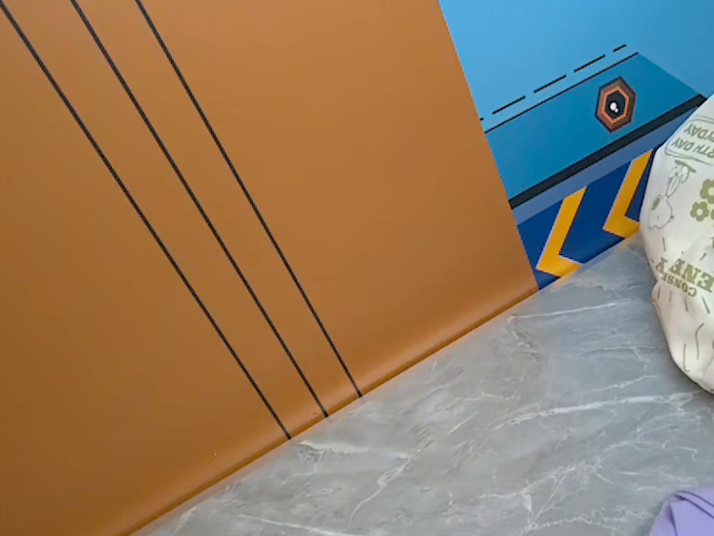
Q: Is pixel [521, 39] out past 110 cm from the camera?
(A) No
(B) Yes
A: (A) No
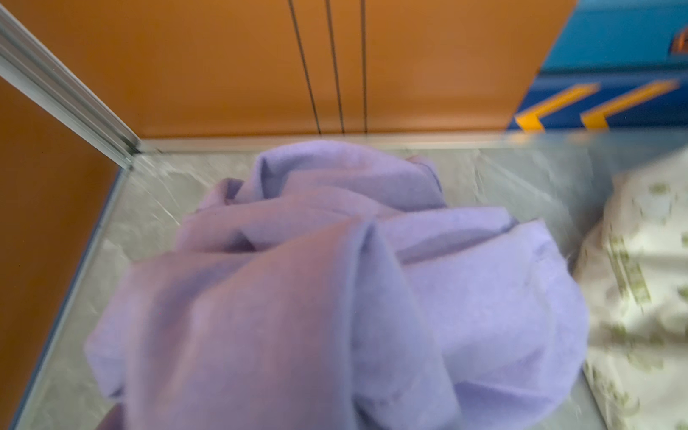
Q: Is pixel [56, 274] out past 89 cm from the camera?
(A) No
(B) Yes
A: (A) No
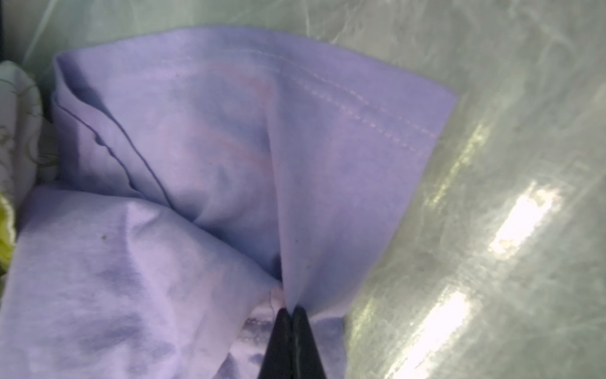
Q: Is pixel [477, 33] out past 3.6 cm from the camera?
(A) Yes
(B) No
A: (A) Yes
